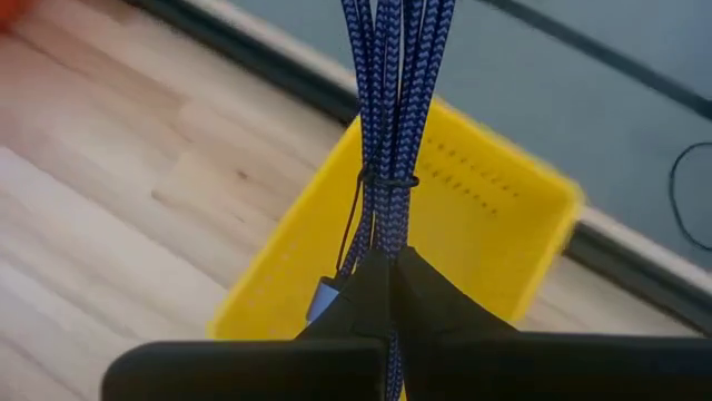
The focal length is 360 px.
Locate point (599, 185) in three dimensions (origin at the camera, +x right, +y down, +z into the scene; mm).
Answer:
(748, -55, 1092)

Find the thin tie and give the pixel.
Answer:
(383, 177)

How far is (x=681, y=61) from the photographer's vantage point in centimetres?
119.7

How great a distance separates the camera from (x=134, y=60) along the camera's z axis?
25.9 cm

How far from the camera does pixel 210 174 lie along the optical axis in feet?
0.791

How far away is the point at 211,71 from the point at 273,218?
4.64 inches

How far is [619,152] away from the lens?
111.7 centimetres

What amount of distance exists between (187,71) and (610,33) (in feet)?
4.784

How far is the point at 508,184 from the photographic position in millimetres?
189

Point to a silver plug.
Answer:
(328, 295)

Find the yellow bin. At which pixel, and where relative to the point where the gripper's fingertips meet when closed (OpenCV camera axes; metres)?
[488,223], offset (0.072, -0.006, 0.113)

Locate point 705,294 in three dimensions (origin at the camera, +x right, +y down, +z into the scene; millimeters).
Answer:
(215, 56, 218)

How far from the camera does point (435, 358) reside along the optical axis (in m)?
0.063

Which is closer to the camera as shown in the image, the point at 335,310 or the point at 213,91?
the point at 335,310

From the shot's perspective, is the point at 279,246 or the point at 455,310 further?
the point at 279,246

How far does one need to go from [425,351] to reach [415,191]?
0.548 ft

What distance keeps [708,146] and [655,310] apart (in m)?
1.346

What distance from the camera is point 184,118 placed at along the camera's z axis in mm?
250

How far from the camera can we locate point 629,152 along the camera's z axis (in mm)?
1119
